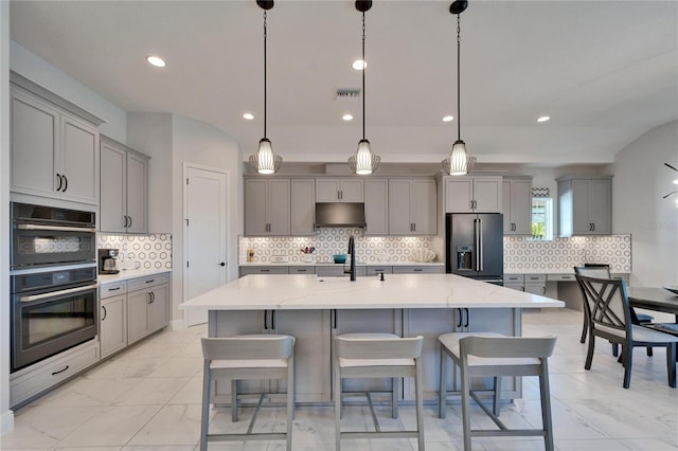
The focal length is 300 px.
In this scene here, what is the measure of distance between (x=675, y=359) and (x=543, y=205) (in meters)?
3.55

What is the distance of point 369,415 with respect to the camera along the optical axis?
2.14m

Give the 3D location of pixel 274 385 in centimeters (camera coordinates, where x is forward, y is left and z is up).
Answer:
(216, 46, -116)

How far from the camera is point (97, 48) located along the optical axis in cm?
275

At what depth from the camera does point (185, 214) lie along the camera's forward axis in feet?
14.0

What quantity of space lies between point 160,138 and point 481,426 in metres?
4.82

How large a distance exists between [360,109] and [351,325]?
298 centimetres

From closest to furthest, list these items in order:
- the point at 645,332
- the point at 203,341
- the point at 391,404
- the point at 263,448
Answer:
the point at 203,341
the point at 263,448
the point at 391,404
the point at 645,332

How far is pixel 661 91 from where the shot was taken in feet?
11.9

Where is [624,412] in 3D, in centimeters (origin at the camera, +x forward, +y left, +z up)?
(219, -209, -137)

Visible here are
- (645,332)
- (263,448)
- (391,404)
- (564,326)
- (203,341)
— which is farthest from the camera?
(564,326)

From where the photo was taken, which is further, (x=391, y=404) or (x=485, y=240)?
(x=485, y=240)

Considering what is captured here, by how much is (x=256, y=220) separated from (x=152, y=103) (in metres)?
2.30

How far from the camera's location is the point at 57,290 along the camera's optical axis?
2.41m

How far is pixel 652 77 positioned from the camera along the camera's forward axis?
3299 mm

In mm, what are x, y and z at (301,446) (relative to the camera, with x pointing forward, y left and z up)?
(1831, 230, -1353)

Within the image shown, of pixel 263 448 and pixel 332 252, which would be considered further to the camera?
pixel 332 252

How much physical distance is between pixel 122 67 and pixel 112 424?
3.22 meters

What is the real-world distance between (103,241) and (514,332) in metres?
4.59

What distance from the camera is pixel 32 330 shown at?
2.22 meters

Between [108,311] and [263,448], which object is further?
[108,311]

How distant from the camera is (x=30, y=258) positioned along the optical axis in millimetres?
2188

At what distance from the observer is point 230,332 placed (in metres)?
2.14
